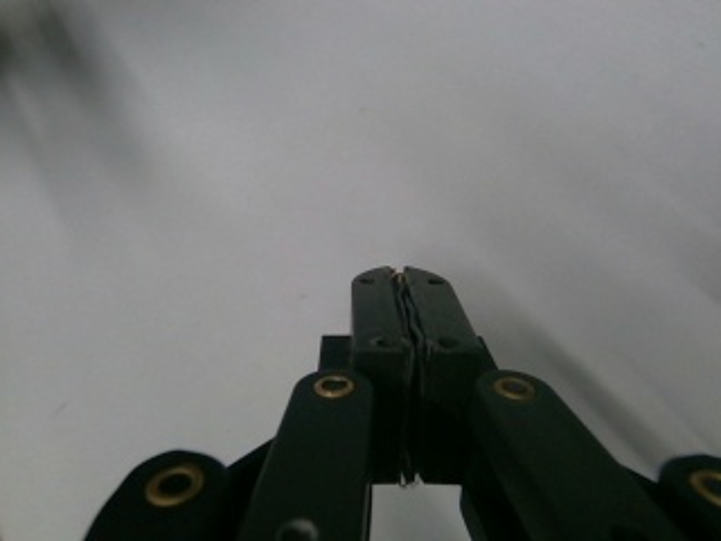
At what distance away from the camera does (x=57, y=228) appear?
7.49 inches

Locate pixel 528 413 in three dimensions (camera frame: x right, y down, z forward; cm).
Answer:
(2.2, 1.8, 6.4)

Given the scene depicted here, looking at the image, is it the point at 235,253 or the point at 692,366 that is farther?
the point at 235,253

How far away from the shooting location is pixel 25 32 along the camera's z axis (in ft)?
0.83

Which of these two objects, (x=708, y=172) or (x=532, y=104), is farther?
(x=532, y=104)

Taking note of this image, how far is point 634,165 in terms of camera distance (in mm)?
138

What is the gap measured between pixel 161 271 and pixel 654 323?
15.0 cm

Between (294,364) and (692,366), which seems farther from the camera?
(294,364)

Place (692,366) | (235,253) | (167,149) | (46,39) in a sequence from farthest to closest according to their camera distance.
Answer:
(46,39), (167,149), (235,253), (692,366)

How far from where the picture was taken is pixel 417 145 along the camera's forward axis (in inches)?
6.31

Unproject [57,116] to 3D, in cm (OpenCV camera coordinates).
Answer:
(-13.8, -7.0, 21.8)

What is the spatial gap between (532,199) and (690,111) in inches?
1.96

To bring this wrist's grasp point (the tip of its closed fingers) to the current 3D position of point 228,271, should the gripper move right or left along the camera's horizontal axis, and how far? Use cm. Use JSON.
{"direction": "left", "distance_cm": 4.9}

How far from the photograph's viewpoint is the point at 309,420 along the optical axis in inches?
2.47

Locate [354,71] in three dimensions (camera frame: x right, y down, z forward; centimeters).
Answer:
(-0.2, -7.3, 18.0)

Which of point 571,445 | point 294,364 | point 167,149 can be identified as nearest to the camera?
point 571,445

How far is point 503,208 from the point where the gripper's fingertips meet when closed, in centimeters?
5.4

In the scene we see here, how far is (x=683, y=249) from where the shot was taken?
0.13 m

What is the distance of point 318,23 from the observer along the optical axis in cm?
19.5

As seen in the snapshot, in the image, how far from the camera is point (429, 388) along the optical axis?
0.247ft

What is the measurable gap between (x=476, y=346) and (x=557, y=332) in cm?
6.0

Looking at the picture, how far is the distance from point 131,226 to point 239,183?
0.148ft

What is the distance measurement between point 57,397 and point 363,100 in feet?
0.48

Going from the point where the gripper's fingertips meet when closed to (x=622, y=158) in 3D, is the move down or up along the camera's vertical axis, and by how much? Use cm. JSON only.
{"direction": "up", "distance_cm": 3.8}

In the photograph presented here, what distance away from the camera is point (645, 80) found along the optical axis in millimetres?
147

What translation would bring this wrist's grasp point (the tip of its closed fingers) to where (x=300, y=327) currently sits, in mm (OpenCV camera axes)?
(-23, 11, 34)

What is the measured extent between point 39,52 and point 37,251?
12.1 cm
